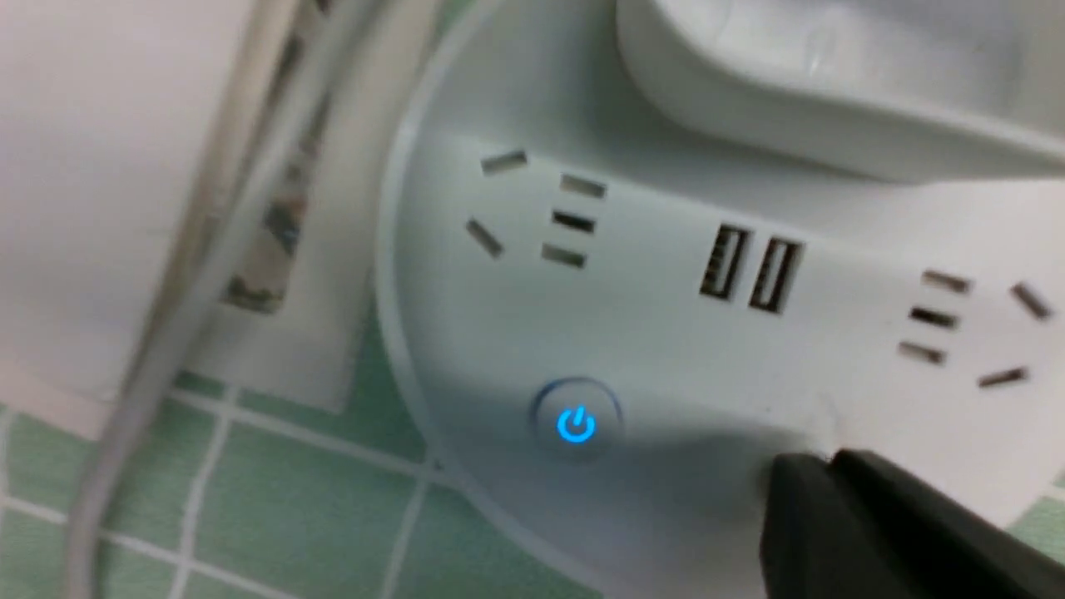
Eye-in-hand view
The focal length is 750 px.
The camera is 15.8 cm above the table.
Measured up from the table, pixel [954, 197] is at 2.5 cm.
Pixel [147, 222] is 3.2 cm above the table.
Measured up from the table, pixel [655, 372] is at 2.8 cm.
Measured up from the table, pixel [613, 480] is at 2.8 cm.
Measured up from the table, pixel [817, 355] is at 2.7 cm.
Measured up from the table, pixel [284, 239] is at 0.0 cm.
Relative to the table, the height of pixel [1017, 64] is 1.9 cm.
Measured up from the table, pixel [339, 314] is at 0.0 cm.
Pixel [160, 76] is 3.0 cm above the table.
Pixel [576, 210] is 2.6 cm above the table.
